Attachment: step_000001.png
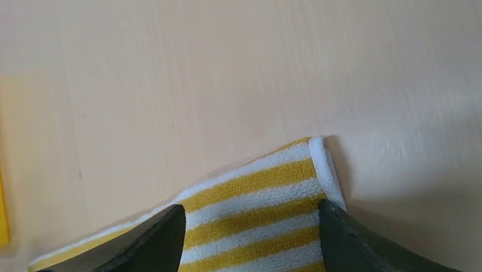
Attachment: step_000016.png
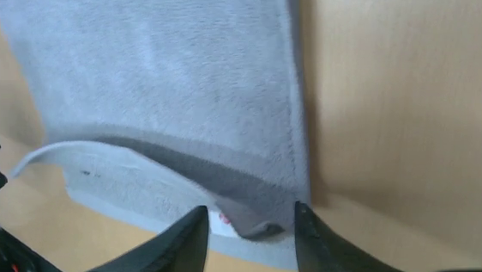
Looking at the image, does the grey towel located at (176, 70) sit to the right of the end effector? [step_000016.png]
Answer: No
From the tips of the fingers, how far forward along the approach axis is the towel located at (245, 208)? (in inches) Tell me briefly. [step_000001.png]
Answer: Close to 0.3 inches.
